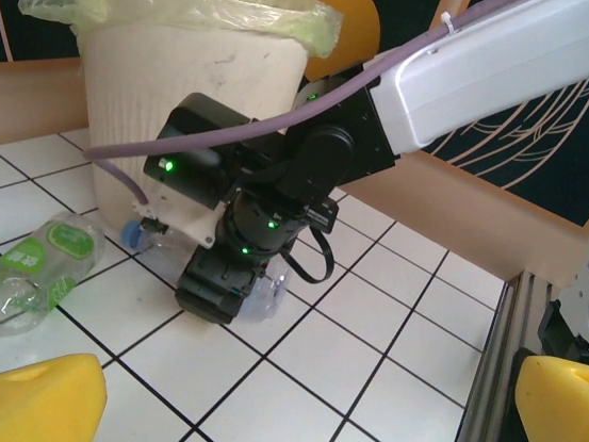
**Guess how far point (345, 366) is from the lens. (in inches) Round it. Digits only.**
18

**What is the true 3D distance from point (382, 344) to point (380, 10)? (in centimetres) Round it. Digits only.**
53

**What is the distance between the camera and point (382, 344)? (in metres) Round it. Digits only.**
0.49

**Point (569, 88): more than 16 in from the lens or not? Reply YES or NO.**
YES

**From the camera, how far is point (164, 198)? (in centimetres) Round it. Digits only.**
37

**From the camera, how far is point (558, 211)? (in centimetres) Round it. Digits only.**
65

